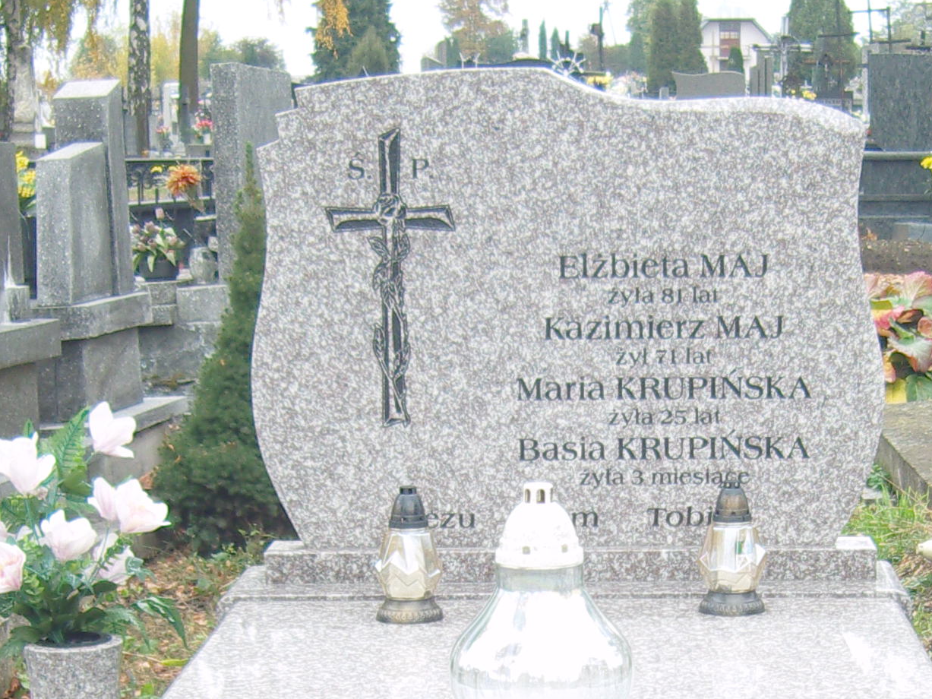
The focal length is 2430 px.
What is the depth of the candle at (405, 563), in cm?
380.0
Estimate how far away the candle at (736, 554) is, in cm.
378.1
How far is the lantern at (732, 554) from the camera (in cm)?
378.1
